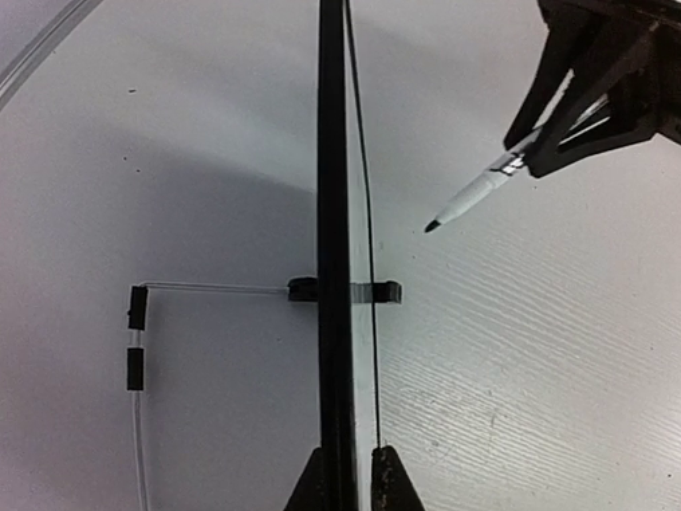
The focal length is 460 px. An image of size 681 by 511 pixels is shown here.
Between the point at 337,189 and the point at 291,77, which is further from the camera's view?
the point at 291,77

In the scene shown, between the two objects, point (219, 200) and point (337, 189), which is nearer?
point (337, 189)

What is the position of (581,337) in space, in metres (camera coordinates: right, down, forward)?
(0.193, 0.068, 0.329)

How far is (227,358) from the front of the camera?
284 millimetres

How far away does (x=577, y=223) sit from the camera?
35.8 cm

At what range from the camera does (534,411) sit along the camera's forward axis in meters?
0.306

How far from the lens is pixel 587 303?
33.8 centimetres

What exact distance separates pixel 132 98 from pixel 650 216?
1.592ft

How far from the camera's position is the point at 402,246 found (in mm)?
326

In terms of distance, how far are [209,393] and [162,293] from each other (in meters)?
0.073

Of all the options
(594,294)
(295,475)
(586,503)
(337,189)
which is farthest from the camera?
(594,294)

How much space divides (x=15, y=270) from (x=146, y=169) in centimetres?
12.4

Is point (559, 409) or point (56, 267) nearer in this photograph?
point (56, 267)

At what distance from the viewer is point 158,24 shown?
0.349m

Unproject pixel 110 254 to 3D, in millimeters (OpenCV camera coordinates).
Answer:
(-159, 1, 289)

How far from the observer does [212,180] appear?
12.46 inches

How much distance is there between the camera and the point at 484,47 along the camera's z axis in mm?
399

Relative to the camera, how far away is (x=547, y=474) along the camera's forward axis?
293 millimetres

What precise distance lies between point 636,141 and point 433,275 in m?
0.171

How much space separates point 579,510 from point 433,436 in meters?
0.147

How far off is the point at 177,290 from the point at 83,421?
11.1 cm

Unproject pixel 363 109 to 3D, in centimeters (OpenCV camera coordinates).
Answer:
(1.8, -11.8, 35.5)

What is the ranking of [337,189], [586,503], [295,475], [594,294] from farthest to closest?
1. [594,294]
2. [586,503]
3. [295,475]
4. [337,189]
